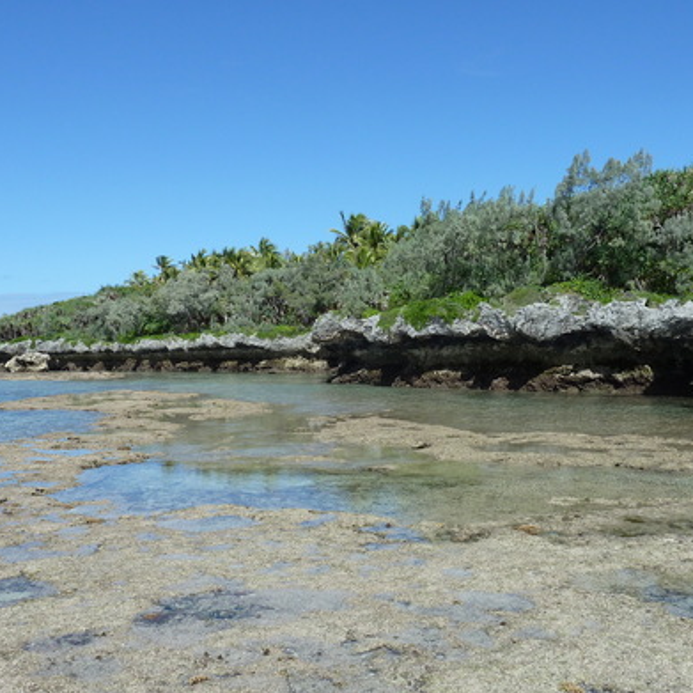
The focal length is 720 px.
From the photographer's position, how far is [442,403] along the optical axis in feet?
99.2

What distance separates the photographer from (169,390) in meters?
42.3

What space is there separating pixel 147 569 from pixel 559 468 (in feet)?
29.7

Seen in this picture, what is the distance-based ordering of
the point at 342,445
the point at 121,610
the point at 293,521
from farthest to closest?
the point at 342,445 > the point at 293,521 > the point at 121,610

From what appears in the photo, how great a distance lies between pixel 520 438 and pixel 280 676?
47.3 ft

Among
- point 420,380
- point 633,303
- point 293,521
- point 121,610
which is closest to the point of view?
point 121,610

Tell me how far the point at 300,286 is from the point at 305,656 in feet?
234

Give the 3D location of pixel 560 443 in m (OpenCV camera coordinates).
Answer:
(5.25, 2.40, 17.69)

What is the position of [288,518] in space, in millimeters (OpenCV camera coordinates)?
(-872, 2559, 10517)

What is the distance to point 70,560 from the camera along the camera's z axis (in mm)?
8343

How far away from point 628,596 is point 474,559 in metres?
1.83

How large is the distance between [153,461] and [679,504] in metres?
10.8

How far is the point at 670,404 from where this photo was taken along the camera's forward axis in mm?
26932

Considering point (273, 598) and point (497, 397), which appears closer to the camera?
point (273, 598)

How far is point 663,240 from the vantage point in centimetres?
4145

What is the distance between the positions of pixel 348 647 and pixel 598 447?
12.6 meters

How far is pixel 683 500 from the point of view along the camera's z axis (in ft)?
36.9

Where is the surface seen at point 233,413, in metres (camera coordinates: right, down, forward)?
(-4.34, 2.58, 27.19)

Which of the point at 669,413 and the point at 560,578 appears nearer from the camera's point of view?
the point at 560,578

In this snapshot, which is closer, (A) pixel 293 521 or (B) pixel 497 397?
(A) pixel 293 521

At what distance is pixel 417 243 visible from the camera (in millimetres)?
56718

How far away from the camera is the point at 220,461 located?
15868 millimetres

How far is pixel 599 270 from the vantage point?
43.4 m
